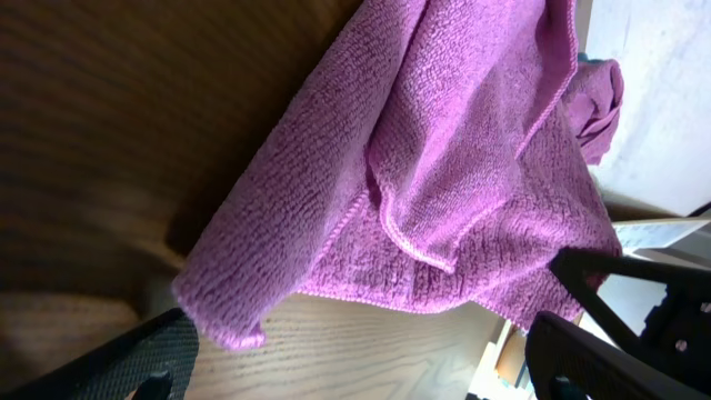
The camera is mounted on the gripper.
[request] If I'm looking through this camera, how far away is the cloth located at (446, 177) (centimetres)? Say it as you would aloud.
[reply] seventeen centimetres
[request] Please estimate how far the cloth located at (446, 177) lies from the spot at (308, 135). Report lengths in centimetres. Say it as you would aloud.
[reply] nine centimetres
[request] How far away from the viewer does the spot at (506, 351) sit (centimetres)? Say it as you would aloud.
[reply] one hundred eighteen centimetres
[request] Which is farther away in this picture, the spot at (428, 215) or the spot at (160, 126)?
[reply] the spot at (428, 215)
[request] Going by depth from the camera, is the spot at (19, 308) the nearer one relative to the spot at (308, 135)? Yes or no?
[reply] yes
[request] Any idea how far the spot at (428, 215) is from the spot at (280, 153) (centimetres)? Say it as you would aloud.
[reply] eight centimetres
[request] Range to the spot at (280, 153) (centimetres)? Say it as you would aloud.
[reply] ten centimetres
